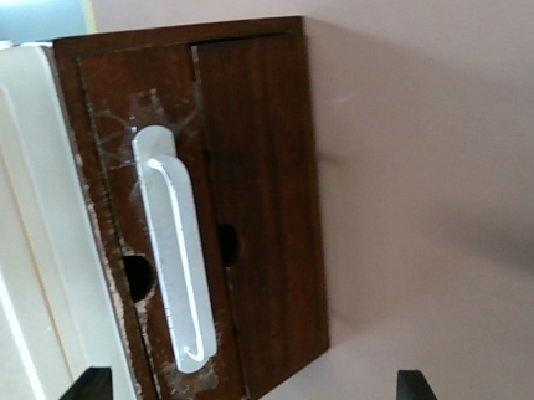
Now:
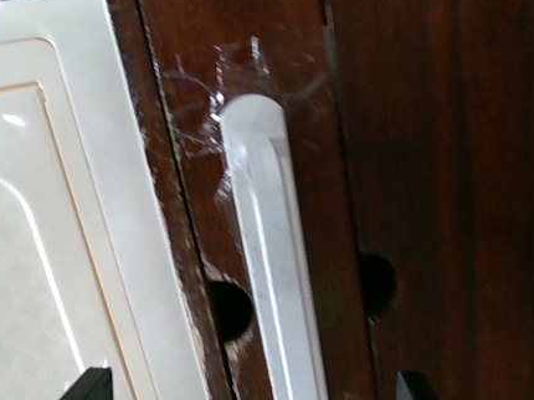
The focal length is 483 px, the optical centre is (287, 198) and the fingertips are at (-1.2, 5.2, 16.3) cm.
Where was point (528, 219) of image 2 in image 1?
[306, 192]
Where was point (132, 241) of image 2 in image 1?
[65, 236]
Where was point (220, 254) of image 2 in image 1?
[133, 236]
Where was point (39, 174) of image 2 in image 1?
out of view
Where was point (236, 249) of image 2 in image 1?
[144, 231]
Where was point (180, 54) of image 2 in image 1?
[106, 99]
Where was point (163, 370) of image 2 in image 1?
[87, 333]
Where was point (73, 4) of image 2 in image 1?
[20, 61]
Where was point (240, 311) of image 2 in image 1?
[144, 275]
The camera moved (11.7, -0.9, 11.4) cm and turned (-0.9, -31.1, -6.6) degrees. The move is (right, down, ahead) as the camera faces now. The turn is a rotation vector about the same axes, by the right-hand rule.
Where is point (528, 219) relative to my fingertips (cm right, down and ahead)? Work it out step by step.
Same point in image 1: (306, 192)
Lens distortion: small
Corrected for the turn = (306, 192) rotated by (0.9, 31.1, 6.6) degrees = (606, 202)
Parallax in x = 606 - 528 = 78 px
Pixels from centre = 606 - 287 = 319 px
Depth = (focal length * move right - pixels from centre * move ahead) / parallax = (483 * 11.7 - 319 * 11.4) / 78 = (5651.1 - 3636.6) / 78 = 2014.5 / 78 = 25.8 cm
Right of the camera = (x - centre x) * depth / focal length = (528 - 287) * 25.8 / 483 = 12.9 cm
Down from the camera = (y - centre y) * depth / focal length = (219 - 198) * 25.8 / 483 = 1.1 cm
Offset = (right, down, depth) - fingertips = (12.9, 1.1, 25.8) - (-1.2, 5.2, 16.3) = (14.1, -4.1, 9.5) cm
Between the fingers? no
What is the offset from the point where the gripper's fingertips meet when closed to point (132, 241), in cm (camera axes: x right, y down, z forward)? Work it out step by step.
Same point in image 1: (65, 236)
Lens distortion: small
Corrected for the turn = (65, 236) rotated by (0.9, 31.1, 6.6) degrees = (339, 216)
Parallax in x = 339 - 132 = 207 px
Pixels from centre = 339 - 287 = 52 px
Depth = (focal length * move right - pixels from centre * move ahead) / parallax = (483 * 11.7 - 52 * 11.4) / 207 = (5651.1 - 592.8) / 207 = 5058.3 / 207 = 24.4 cm
Right of the camera = (x - centre x) * depth / focal length = (132 - 287) * 24.4 / 483 = -7.8 cm
Down from the camera = (y - centre y) * depth / focal length = (241 - 198) * 24.4 / 483 = 2.2 cm
Offset = (right, down, depth) - fingertips = (-7.8, 2.2, 24.4) - (-1.2, 5.2, 16.3) = (-6.6, -3.0, 8.1) cm
Between the fingers? no
